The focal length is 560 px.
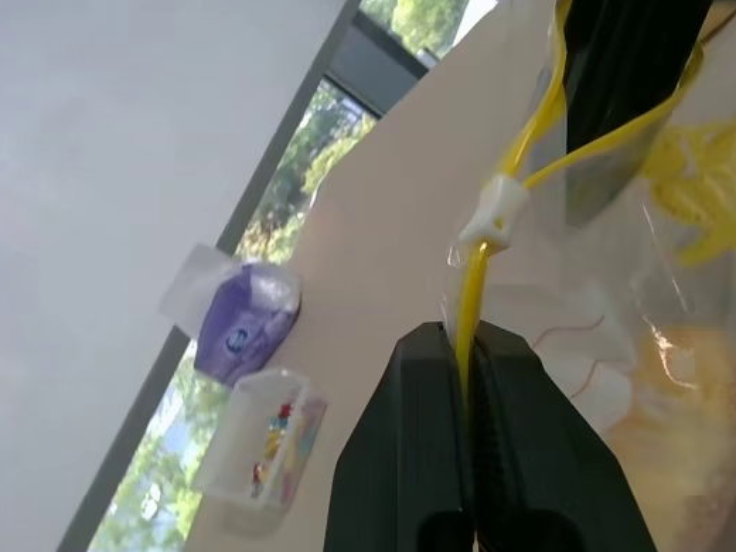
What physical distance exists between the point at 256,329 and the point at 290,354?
4.6 centimetres

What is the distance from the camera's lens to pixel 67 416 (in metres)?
0.635

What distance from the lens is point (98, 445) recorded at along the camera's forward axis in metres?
0.634

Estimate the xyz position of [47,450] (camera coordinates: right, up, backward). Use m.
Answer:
(-0.343, -0.188, -0.614)

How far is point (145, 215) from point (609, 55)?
733 millimetres

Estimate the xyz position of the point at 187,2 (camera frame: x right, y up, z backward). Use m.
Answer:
(-0.284, 0.434, -0.919)

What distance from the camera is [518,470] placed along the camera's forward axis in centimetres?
6.1

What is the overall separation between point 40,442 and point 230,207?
1.277ft

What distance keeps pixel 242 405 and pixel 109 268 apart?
0.355 m

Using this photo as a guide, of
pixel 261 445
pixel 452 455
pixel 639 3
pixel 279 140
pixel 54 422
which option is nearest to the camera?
pixel 452 455

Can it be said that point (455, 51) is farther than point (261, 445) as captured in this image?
Yes

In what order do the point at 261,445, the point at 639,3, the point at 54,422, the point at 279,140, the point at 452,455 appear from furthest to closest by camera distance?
the point at 279,140 > the point at 54,422 > the point at 261,445 > the point at 639,3 > the point at 452,455

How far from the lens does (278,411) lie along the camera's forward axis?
1.488 ft

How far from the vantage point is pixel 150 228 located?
77.1 centimetres

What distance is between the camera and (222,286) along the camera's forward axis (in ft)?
1.910

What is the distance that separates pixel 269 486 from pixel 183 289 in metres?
0.275

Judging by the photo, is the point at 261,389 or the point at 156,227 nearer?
the point at 261,389

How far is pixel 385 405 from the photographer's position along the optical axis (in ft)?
0.240

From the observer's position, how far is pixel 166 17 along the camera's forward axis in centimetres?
89.0

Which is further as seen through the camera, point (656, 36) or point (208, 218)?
point (208, 218)

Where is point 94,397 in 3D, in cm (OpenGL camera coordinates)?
(-31.1, -13.9, -65.2)

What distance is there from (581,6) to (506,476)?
0.386ft

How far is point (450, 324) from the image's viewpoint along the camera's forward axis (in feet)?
0.276
